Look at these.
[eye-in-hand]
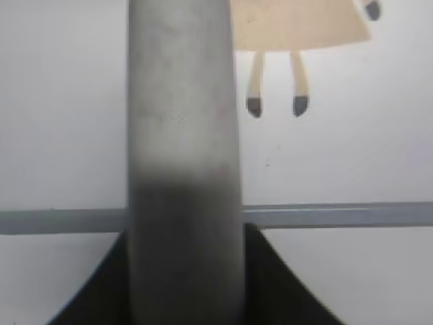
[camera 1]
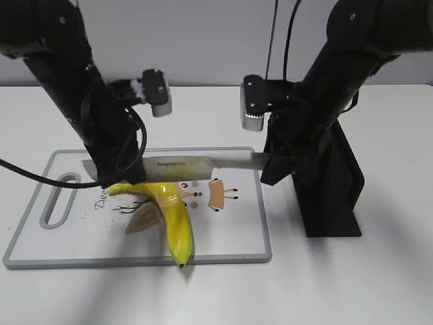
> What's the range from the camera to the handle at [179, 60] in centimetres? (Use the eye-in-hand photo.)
approx. 8.6cm
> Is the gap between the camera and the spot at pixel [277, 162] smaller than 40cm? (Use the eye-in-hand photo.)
yes
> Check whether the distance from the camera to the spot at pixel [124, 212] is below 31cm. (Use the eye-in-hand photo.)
yes
